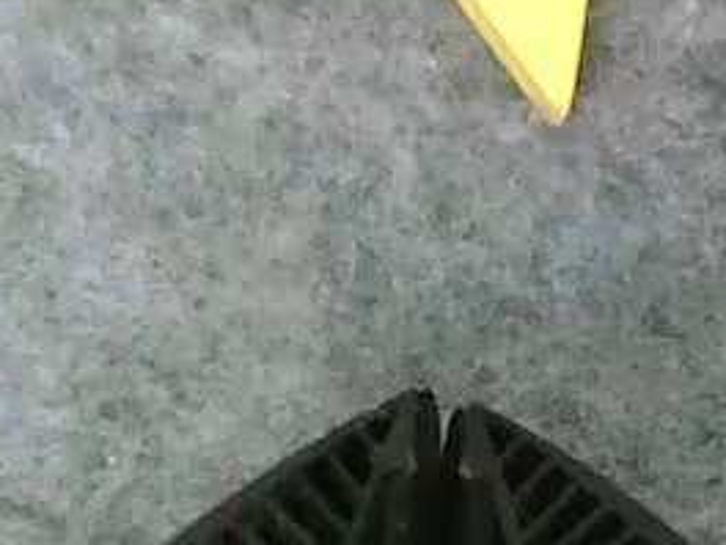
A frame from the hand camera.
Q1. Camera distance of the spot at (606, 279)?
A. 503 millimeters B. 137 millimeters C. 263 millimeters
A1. B.

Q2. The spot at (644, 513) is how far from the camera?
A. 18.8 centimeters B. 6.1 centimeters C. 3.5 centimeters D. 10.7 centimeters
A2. D.

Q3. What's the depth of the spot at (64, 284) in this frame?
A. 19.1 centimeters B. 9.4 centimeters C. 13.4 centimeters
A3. C.

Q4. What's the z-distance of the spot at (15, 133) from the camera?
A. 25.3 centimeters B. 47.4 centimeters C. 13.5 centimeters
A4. C.

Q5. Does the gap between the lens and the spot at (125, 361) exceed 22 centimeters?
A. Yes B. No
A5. B.

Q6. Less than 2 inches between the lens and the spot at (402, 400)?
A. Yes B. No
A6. B.

